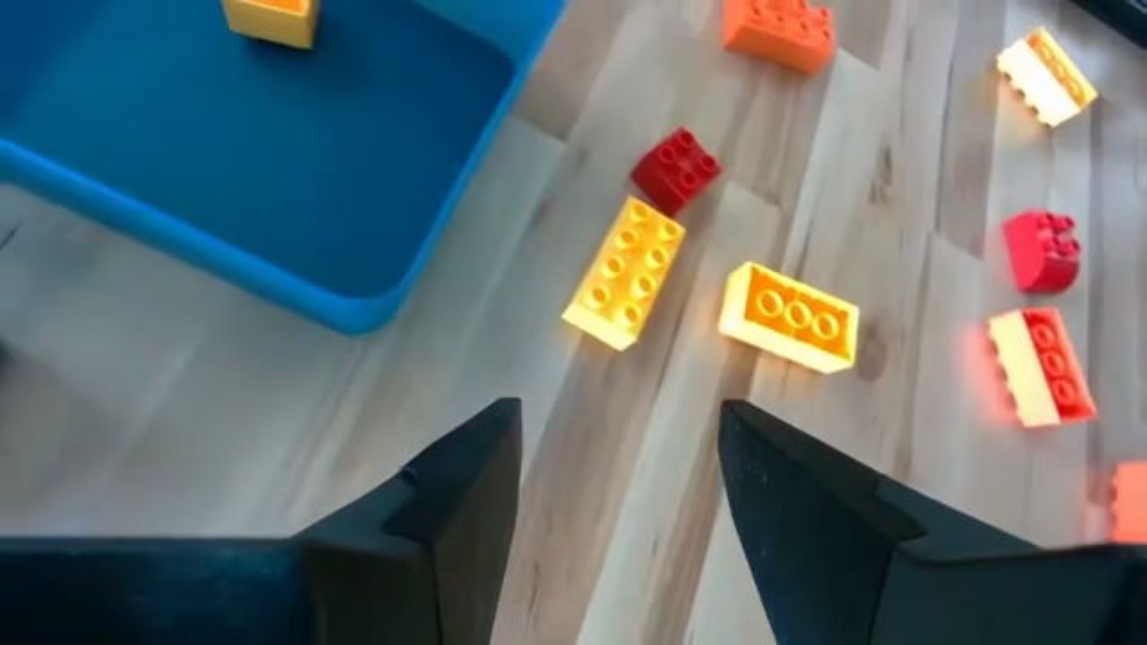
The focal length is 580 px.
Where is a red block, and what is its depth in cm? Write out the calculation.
Location: (674, 171)
Edges: (654, 149), (697, 195)
Size in pixels = sqrt((697 - 654)^2 + (195 - 149)^2) = 63 px
True size: about 3.0 cm
Distance = focal length * true size / size in pixels = 580 * 3.0 / 63 = 27.6 cm
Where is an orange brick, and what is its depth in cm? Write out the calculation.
Location: (778, 29)
Edges: (724, 36), (834, 36)
Size in pixels = 834 - 724 = 110 px
True size: about 6.8 cm
Distance = focal length * true size / size in pixels = 580 * 6.8 / 110 = 35.9 cm
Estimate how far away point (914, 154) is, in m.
0.367
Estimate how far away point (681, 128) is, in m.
0.292
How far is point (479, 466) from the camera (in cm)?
7.6
